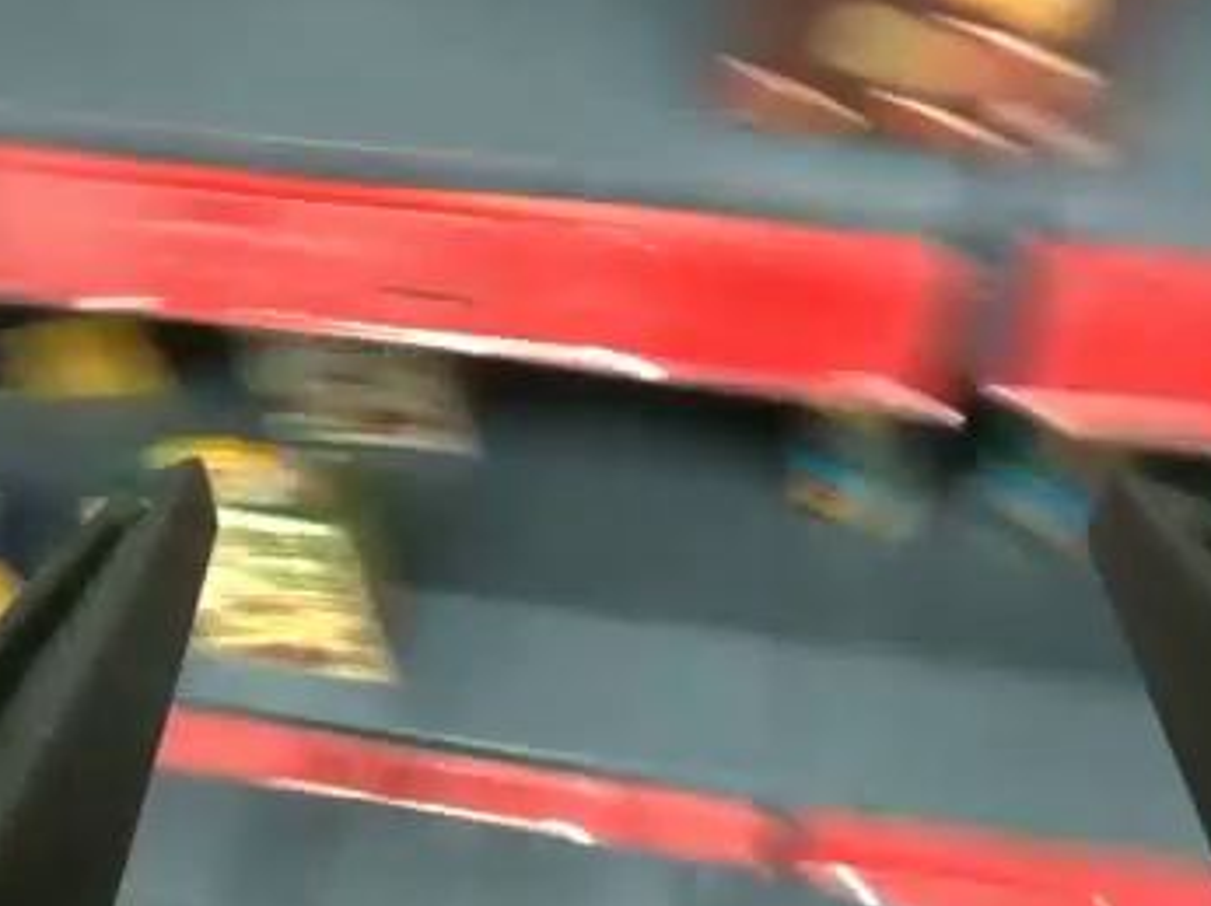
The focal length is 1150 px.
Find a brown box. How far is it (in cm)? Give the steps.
Location: (946, 19)
Opposite edges: (747, 34), (1139, 34)
Apparent size = 1139 − 747 = 392 px
True size ≈ 8.2 cm
Depth = focal length × true size / apparent size = 1150 × 8.2 / 392 = 24.1 cm
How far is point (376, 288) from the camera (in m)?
0.284
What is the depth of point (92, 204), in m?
0.283
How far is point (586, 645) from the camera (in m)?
0.650
